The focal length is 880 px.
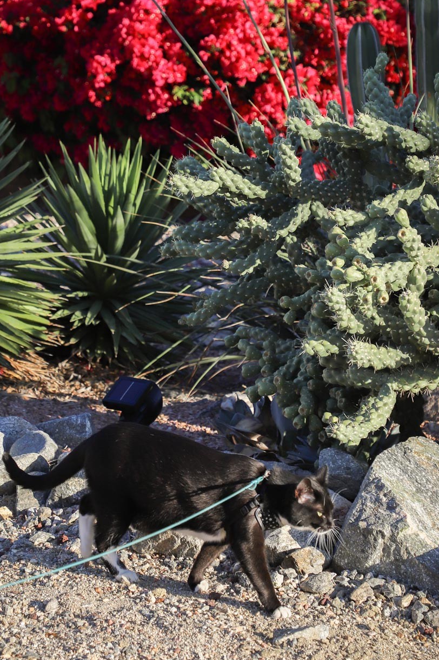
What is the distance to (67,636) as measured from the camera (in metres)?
2.91

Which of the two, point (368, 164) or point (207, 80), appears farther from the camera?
point (207, 80)

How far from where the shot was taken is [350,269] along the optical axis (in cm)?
332

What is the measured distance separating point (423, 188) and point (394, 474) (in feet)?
4.15

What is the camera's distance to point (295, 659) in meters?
2.86

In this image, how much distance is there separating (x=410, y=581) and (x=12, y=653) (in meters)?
1.53

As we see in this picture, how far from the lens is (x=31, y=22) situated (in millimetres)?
9367

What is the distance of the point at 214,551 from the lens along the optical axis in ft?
10.9

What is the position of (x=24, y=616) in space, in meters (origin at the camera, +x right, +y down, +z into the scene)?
(-0.68, 1.00, 3.03)

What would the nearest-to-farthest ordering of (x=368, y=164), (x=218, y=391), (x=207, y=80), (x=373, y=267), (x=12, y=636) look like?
1. (x=12, y=636)
2. (x=373, y=267)
3. (x=368, y=164)
4. (x=218, y=391)
5. (x=207, y=80)

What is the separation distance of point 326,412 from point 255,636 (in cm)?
114

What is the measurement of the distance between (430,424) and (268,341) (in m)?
1.48

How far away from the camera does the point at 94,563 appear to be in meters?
3.51

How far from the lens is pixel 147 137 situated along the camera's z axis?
8977 millimetres

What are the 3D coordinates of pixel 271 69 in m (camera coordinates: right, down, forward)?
(0.50, -2.54, 8.67)

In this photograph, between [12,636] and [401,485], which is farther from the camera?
[401,485]

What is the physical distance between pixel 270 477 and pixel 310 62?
21.4ft

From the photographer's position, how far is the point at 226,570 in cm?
356

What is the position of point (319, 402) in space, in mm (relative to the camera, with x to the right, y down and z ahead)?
(478, 345, 4182)

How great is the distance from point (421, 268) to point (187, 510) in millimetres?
1310

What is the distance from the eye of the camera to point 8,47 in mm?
9511

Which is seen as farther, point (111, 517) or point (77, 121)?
point (77, 121)

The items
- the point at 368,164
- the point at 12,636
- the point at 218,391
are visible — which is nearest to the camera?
the point at 12,636
